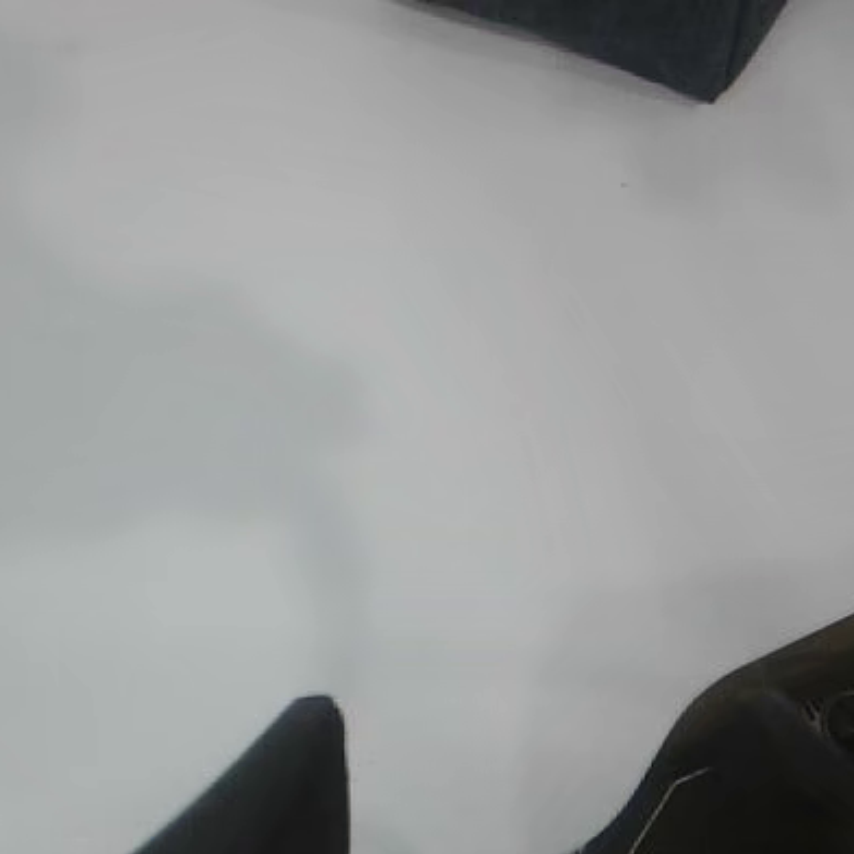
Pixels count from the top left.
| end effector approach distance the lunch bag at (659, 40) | 26.1 cm |
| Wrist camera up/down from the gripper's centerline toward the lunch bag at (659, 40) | Up |
